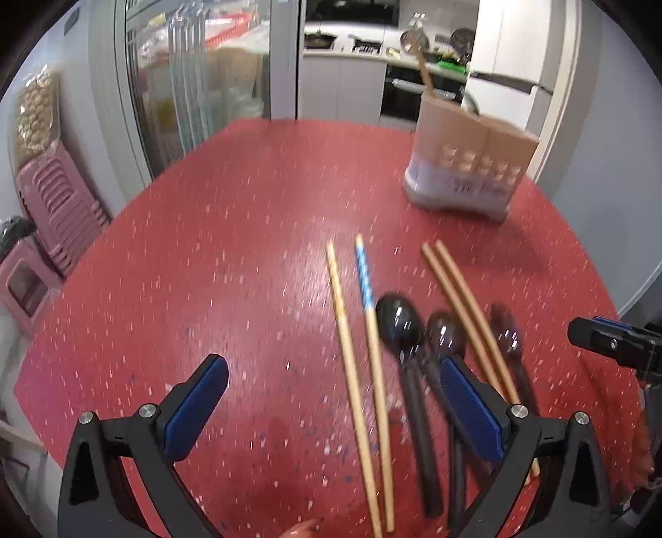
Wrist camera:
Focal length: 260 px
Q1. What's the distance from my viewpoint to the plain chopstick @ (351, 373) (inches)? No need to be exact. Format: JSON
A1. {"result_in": 6}

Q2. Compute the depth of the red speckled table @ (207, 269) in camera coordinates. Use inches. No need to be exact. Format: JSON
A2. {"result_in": 8}

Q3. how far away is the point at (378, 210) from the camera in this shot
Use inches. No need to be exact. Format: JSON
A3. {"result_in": 11}

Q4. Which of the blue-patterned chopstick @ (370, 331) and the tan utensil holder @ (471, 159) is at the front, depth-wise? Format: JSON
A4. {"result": "blue-patterned chopstick"}

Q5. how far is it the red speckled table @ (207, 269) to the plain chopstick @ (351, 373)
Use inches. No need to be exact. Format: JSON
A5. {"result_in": 6}

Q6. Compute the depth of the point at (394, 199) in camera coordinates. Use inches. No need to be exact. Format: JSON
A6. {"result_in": 12}

